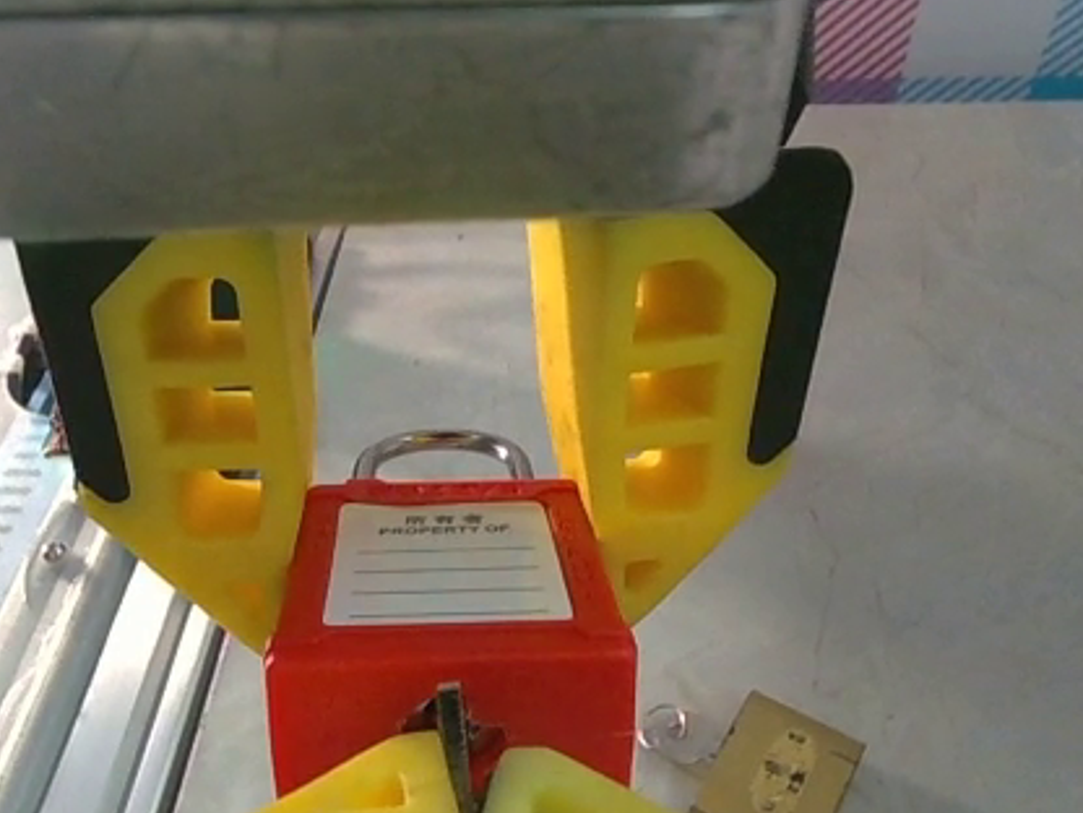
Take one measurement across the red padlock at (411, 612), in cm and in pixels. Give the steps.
True size ≈ 3.6 cm
Edges: (281, 614), (617, 610)
Size in pixels = √((617 − 281)² + (614 − 610)²) = 336 px
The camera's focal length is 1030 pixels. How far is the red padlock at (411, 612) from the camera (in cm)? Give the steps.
Distance from the camera = focal length × true size ÷ size in pixels = 1030 × 3.6 ÷ 336 = 11.0 cm
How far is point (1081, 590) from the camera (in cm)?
37.8
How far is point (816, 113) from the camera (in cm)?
64.4
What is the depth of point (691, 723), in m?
0.35
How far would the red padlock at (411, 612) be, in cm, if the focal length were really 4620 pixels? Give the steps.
Distance from the camera = focal length × true size ÷ size in pixels = 4620 × 3.6 ÷ 336 = 49.5 cm
